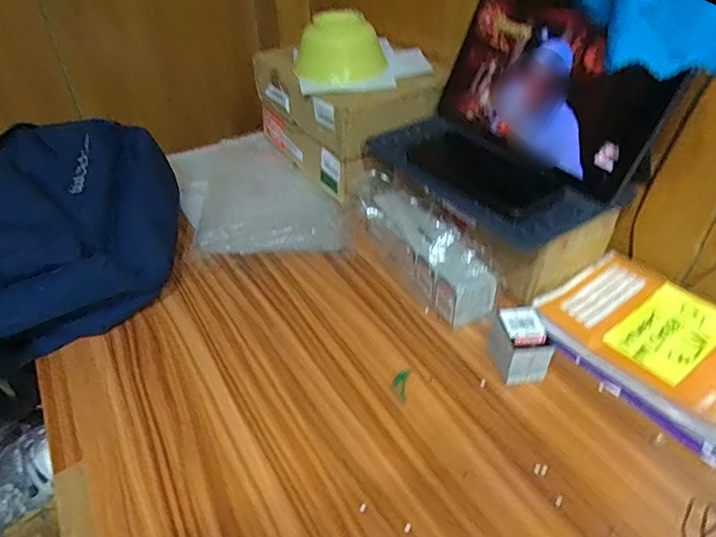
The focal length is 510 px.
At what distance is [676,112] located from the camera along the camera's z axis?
48.0 centimetres

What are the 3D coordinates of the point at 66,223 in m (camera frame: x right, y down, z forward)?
(-0.321, -0.050, 0.549)

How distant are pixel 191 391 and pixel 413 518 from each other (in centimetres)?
23.8

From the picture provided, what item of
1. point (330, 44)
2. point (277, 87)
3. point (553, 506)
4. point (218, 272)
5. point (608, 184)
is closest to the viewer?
point (553, 506)

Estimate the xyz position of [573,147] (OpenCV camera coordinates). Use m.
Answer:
(0.230, -0.130, 0.557)

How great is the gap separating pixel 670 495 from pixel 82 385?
1.777 ft

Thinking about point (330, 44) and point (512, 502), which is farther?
point (330, 44)

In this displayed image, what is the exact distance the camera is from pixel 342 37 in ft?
2.224

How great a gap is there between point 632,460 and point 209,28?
1091mm

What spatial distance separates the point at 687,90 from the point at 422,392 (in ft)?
1.186

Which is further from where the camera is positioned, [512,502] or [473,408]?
[473,408]

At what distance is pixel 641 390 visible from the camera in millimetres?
487

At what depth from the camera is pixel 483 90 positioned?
632mm

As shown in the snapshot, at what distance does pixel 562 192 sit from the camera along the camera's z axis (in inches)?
21.48

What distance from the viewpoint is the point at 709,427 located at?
451mm

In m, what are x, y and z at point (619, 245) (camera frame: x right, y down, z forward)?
(0.298, -0.027, 0.600)

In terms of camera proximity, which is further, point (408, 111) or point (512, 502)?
point (408, 111)

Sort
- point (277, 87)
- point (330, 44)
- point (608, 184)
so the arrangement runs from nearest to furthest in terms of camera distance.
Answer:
point (608, 184)
point (330, 44)
point (277, 87)

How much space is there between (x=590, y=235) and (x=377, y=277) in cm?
23.8

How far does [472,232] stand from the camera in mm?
598

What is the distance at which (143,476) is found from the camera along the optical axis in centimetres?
43.1

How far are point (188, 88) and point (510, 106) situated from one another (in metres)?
0.808

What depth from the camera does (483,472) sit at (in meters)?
0.432
